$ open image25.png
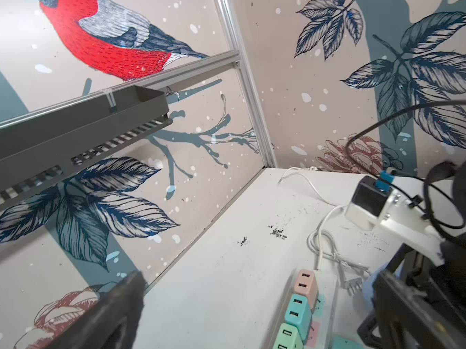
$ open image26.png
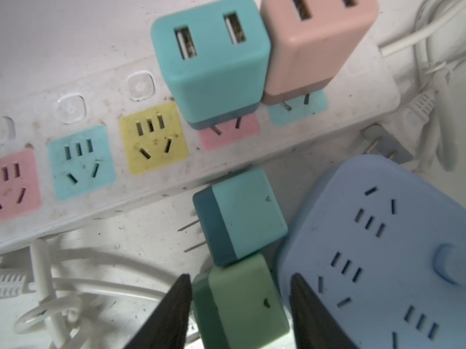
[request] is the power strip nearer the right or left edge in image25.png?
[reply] Right.
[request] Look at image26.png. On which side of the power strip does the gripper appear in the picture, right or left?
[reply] Right.
